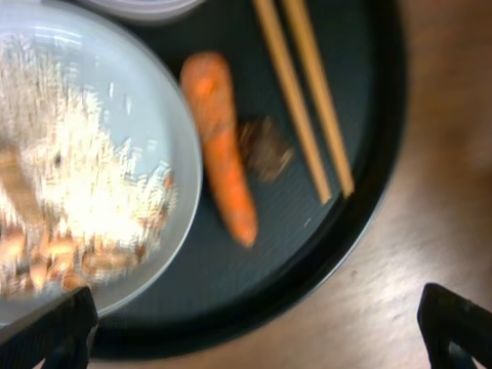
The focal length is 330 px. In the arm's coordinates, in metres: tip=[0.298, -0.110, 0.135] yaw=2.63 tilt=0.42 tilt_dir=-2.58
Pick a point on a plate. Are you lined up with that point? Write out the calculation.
Plate: at (114, 62)
Where the gripper would land: (216, 213)
Offset right in the picture ≈ -0.065 m
Offset up in the picture ≈ 0.100 m
Picture right, in the arm's axes = (cos(yaw), sin(yaw)) = (cos(2.63), sin(2.63)) = (-0.872, 0.490)
Picture up, in the arm's axes = (-sin(yaw), cos(yaw)) = (-0.490, -0.872)
Move = offset right · picture right + offset up · picture up = -0.065 · (-0.872, 0.490) + 0.100 · (-0.490, -0.872) = (0.008, -0.119) m
Goal = tip + move = (0.298, -0.110) + (0.008, -0.119) = (0.306, -0.229) m
Length of the move = √(0.008² + (-0.119)²) = 0.119 m
Lined up (within 0.02 m)? 0.119 ≥ 0.02, so no
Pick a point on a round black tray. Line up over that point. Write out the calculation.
Round black tray: at (226, 287)
Where the gripper would land: (216, 213)
Offset right in the picture ≈ 0.007 m
Offset up in the picture ≈ -0.056 m
Picture right, in the arm's axes = (cos(yaw), sin(yaw)) = (cos(2.63), sin(2.63)) = (-0.872, 0.490)
Picture up, in the arm's axes = (-sin(yaw), cos(yaw)) = (-0.490, -0.872)
Move = offset right · picture right + offset up · picture up = 0.007 · (-0.872, 0.490) + (-0.056) · (-0.490, -0.872) = (0.021, 0.052) m
Goal = tip + move = (0.298, -0.110) + (0.021, 0.052) = (0.319, -0.058) m
Length of the move = √(0.021² + 0.052²) = 0.056 m
Lined up already (within 0.02 m)? 0.056 ≥ 0.02, so no
